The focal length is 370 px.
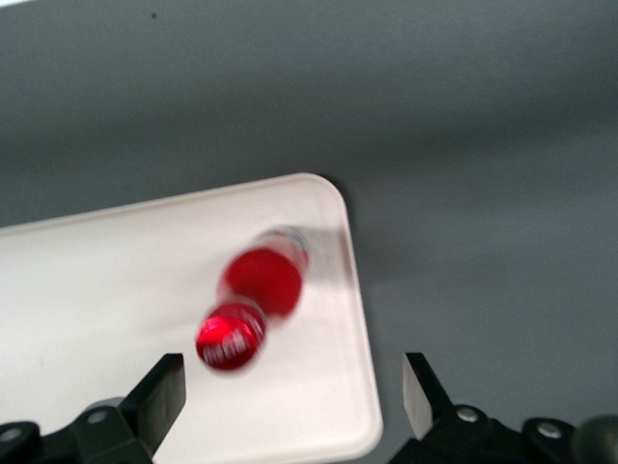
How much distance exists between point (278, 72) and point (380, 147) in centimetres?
10.5

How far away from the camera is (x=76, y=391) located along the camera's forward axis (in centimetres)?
34.5

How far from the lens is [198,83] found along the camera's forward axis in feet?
1.007

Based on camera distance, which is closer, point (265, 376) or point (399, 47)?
point (399, 47)

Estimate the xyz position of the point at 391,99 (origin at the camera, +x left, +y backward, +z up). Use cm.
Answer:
(-6.5, -30.8, 11.1)

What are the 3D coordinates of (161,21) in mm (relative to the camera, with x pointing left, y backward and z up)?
(124, -301, 172)

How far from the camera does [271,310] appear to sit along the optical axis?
21.1cm

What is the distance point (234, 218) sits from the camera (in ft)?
1.052

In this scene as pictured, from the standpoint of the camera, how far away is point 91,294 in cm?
33.1

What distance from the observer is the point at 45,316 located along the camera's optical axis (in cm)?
33.5

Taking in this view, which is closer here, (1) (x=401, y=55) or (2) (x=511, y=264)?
(1) (x=401, y=55)

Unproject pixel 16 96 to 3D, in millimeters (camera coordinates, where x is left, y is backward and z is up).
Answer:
(249, -309, 114)

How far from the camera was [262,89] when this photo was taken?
1.008ft

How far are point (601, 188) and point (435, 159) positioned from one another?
147 mm

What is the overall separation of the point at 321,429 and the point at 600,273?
28.9cm

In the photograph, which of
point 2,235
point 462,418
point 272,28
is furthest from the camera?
point 2,235

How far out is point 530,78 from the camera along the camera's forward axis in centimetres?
30.5

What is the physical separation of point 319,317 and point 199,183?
157 millimetres

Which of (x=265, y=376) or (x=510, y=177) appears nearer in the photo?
(x=510, y=177)

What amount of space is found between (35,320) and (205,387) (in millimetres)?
166

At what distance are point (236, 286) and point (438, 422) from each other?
141mm

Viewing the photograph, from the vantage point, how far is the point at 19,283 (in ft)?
1.085

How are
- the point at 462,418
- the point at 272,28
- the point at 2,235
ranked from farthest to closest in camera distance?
the point at 2,235 > the point at 272,28 > the point at 462,418
